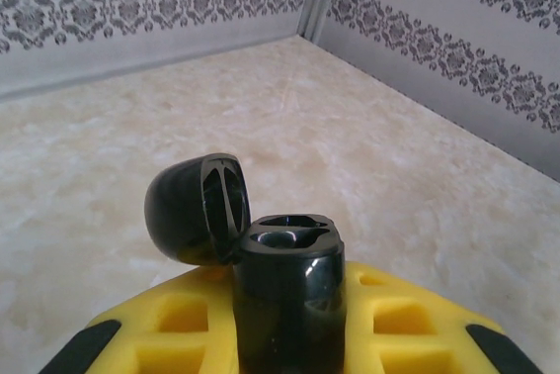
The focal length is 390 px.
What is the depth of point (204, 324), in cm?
6.8
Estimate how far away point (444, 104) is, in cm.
70.1
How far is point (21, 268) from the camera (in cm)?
27.3
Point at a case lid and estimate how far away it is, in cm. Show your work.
Location: (196, 201)
Endpoints: (190, 161), (204, 265)
Span in pixels = √((204 − 190)² + (265 − 161)²) = 105 px
Actual span ≈ 1.9 cm
Distance = focal length × actual span ÷ span in pixels = 390 × 1.9 ÷ 105 = 7.1 cm
